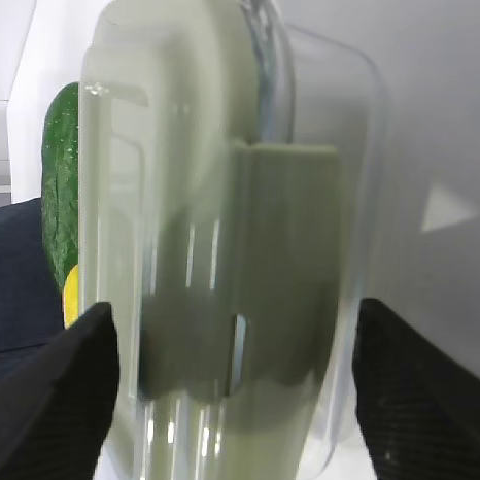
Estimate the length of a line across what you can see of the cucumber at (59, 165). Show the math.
True span: about 14.2 cm
Endpoints: (59, 287), (60, 91)
Span in pixels = sqrt((60 - 59)^2 + (287 - 91)^2) = 196 px
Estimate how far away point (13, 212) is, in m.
0.525
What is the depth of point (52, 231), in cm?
35.9
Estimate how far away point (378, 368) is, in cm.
10.1
